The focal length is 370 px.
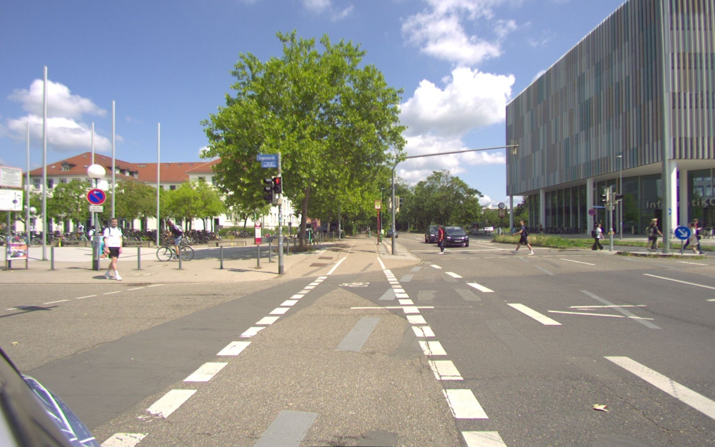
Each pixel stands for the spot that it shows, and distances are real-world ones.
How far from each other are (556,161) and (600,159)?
1097 cm

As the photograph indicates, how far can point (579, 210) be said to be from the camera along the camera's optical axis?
2476 inches

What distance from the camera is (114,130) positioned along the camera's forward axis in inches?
993

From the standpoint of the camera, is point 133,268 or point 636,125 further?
point 636,125

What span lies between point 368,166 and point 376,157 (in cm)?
189

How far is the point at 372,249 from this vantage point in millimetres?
22944

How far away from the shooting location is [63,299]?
7586 millimetres

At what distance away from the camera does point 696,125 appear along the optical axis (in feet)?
126

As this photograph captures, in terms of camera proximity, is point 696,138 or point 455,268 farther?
point 696,138

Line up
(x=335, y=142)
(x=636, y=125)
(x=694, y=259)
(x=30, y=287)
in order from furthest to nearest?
(x=636, y=125)
(x=335, y=142)
(x=694, y=259)
(x=30, y=287)

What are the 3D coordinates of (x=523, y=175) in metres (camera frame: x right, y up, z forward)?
(34.13, 9.01, 73.78)

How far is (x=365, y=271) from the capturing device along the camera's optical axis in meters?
12.3

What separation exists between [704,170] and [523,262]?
5359 cm

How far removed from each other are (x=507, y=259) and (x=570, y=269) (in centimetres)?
394

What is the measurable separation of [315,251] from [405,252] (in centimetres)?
543

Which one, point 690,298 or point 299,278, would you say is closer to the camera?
point 690,298

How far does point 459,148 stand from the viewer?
20.8m

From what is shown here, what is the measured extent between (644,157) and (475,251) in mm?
34571

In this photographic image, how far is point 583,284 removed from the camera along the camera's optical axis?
27.6 feet

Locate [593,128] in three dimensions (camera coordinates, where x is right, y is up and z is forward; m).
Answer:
(33.18, 12.57, 51.17)

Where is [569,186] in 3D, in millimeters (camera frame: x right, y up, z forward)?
(38337, 6092, 65397)

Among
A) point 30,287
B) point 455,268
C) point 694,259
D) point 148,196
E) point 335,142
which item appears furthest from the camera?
point 148,196

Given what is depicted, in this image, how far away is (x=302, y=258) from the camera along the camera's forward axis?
15997 millimetres
